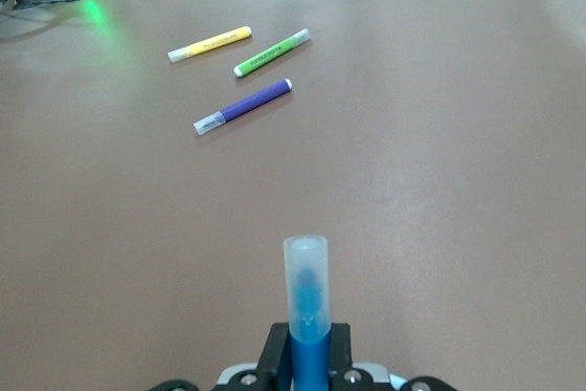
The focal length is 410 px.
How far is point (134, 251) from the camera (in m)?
0.373
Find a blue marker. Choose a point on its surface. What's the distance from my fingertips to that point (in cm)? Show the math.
Where the fingertips would meet: at (310, 345), depth: about 16.4 cm
Blue marker: at (306, 253), depth: about 13.5 cm
Ahead = object depth - fingertip depth = 13.5 - 16.4 = -2.9 cm
Right of the fingertips: about 0.0 cm
Down from the fingertips: about -4.1 cm
Distance = sqrt(ahead^2 + right^2 + down^2) = sqrt((-2.9)^2 + 0.0^2 + (-4.1)^2) = 5.0 cm
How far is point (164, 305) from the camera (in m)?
0.329
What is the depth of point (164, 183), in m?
0.431
